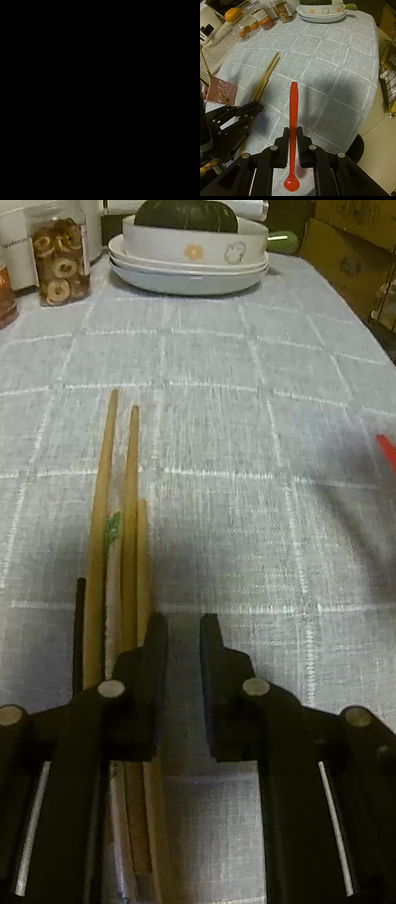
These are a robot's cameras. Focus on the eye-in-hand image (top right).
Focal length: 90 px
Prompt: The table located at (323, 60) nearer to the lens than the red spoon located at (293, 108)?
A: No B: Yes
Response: A

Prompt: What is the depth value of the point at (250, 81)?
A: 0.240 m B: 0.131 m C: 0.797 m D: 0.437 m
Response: A

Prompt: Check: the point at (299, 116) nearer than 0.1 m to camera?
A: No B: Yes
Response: A

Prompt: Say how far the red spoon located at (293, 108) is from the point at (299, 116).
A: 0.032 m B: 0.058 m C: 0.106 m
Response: B

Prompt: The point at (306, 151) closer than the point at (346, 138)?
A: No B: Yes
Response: B

